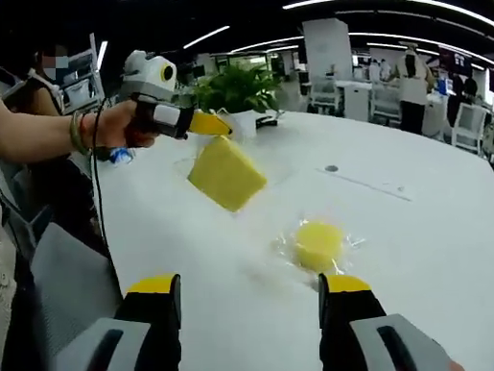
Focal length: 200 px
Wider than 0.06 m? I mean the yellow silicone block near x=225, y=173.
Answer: yes
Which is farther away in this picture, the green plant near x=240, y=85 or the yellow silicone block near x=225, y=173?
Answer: the green plant
